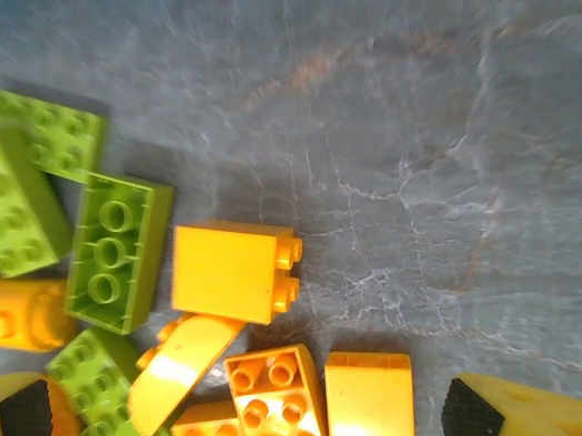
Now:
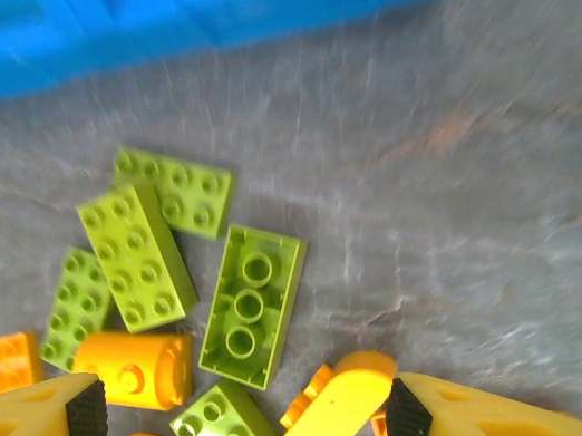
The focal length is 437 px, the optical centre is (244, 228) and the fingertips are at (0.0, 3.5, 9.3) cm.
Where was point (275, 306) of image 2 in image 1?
[136, 253]
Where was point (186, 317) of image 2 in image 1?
[60, 262]
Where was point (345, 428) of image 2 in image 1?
[190, 371]
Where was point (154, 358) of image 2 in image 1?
[24, 304]
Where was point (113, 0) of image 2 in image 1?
out of view
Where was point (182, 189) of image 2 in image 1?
[50, 131]
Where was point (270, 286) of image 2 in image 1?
[130, 233]
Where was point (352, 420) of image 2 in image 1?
[197, 363]
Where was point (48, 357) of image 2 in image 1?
out of view
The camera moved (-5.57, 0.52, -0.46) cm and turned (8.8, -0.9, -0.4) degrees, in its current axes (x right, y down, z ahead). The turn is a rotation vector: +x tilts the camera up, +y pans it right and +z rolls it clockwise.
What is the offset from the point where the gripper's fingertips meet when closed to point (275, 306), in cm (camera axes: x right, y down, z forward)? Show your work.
Match in image 1: (136, 253)
Lens distortion: small
With the camera's turn undone = (136, 253) rotated by (-8.8, 0.9, 0.4) degrees = (141, 320)
Shift in x = 141 - 275 = -134 px
Pixels from centre = 141 - 244 = -103 px
Depth = (focal length * move right - pixels from centre * move ahead) / shift = (437 * (-5.57) - (-103) * (-0.46)) / (-134) = (-2434.09 - 47.38) / (-134) = -2481.47 / (-134) = 18.5 cm
Right of the camera = (x - centre x) * depth / focal length = (275 - 244) * 18.5 / 437 = 1.3 cm
Down from the camera = (y - centre y) * depth / focal length = (306 - 228) * 18.5 / 437 = 3.3 cm
From the fingertips = (right, down, depth) - fingertips = (1.3, 3.3, 18.5) - (0.0, 3.5, 9.3) = (1.3, -0.2, 9.2) cm
Between the fingers? no
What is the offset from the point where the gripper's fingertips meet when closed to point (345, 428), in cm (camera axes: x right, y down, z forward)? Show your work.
Match in image 1: (190, 371)
Lens distortion: small
With the camera's turn undone = (190, 371) rotated by (-8.8, 0.9, 0.4) degrees = (192, 449)
Shift in x = 192 - 345 = -153 px
Pixels from centre = 192 - 244 = -52 px
Depth = (focal length * move right - pixels from centre * move ahead) / shift = (437 * (-5.57) - (-52) * (-0.46)) / (-153) = (-2434.09 - 23.92) / (-153) = -2458.01 / (-153) = 16.1 cm
Right of the camera = (x - centre x) * depth / focal length = (345 - 244) * 16.1 / 437 = 3.7 cm
Down from the camera = (y - centre y) * depth / focal length = (428 - 228) * 16.1 / 437 = 7.4 cm
From the fingertips = (right, down, depth) - fingertips = (3.7, 7.4, 16.1) - (0.0, 3.5, 9.3) = (3.7, 3.9, 6.8) cm
Between the fingers? no
